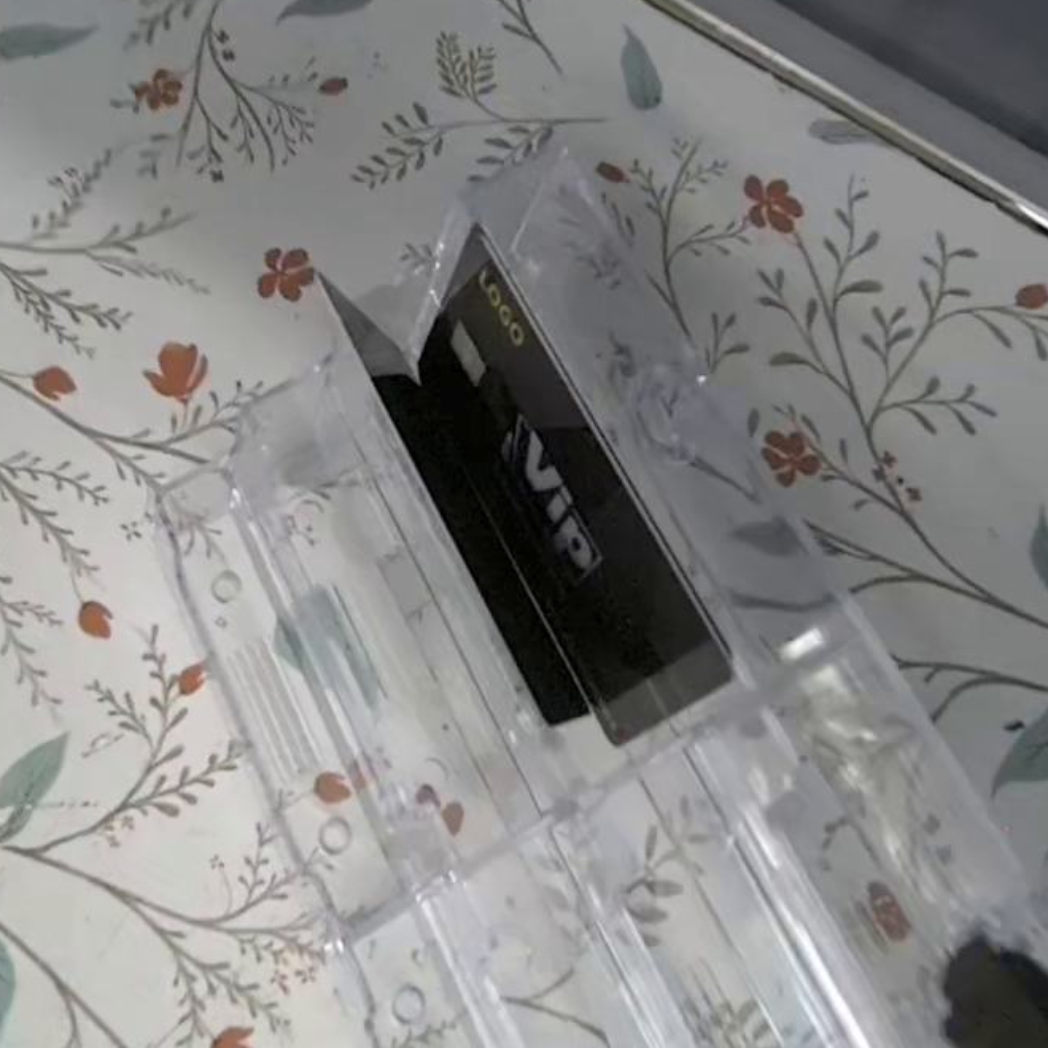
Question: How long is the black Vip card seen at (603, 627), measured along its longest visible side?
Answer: 8.4 centimetres

